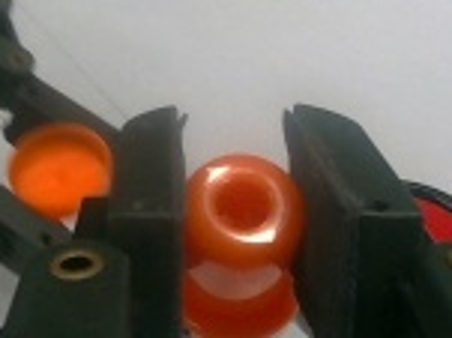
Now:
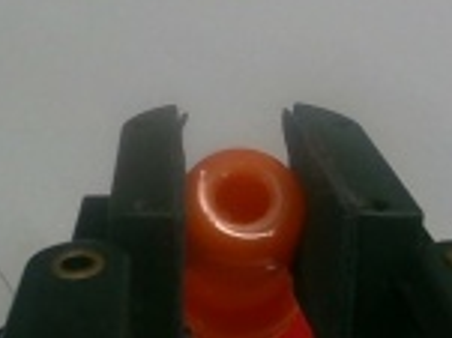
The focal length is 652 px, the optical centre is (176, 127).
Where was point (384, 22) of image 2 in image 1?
out of view
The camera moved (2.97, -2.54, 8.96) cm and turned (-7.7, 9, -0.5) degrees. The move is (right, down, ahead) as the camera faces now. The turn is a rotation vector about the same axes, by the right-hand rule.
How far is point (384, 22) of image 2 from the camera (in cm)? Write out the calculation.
In image 1: out of view, so can't triangulate
Estimated depth ≈ 21.5 cm
